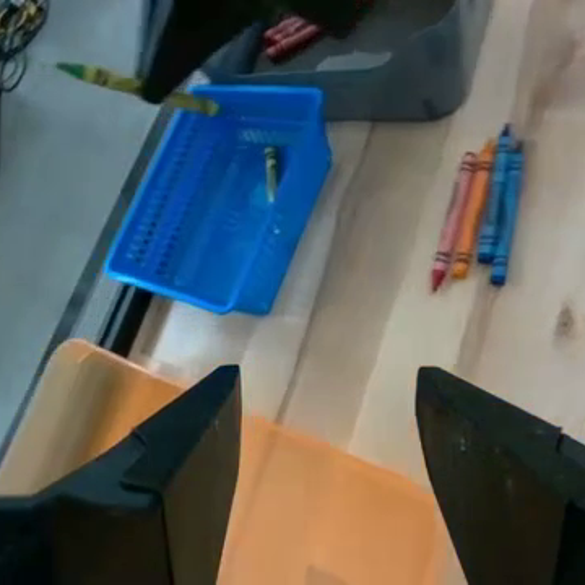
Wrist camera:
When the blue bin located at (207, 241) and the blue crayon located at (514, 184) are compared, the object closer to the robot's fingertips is the blue crayon.
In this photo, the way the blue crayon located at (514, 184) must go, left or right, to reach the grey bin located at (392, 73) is left.
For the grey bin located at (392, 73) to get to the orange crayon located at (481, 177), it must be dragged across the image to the right.
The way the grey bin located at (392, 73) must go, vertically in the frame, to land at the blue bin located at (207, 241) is down.
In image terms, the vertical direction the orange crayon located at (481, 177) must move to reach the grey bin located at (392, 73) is up.
